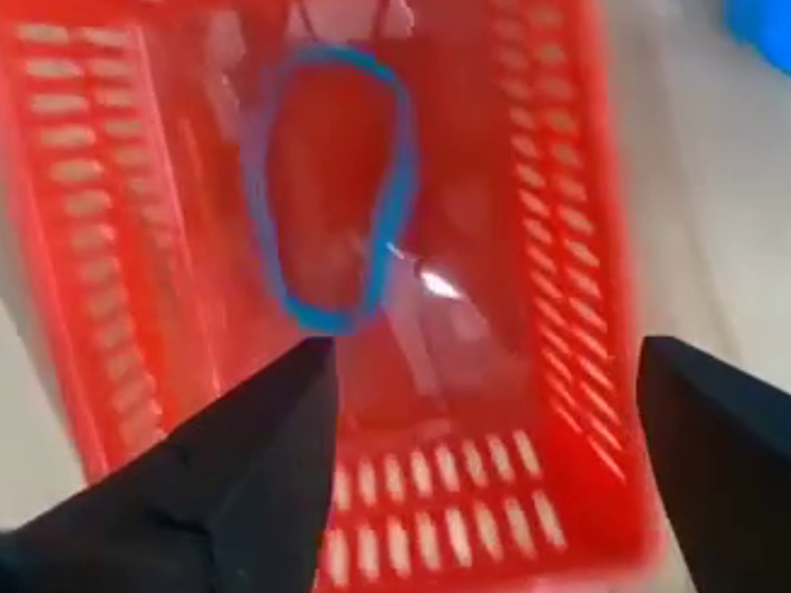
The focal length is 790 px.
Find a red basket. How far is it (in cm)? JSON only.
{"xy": [27, 158], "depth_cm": 14.5}
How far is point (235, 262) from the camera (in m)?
0.204
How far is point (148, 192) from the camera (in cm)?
19.2
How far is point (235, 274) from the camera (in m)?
0.204
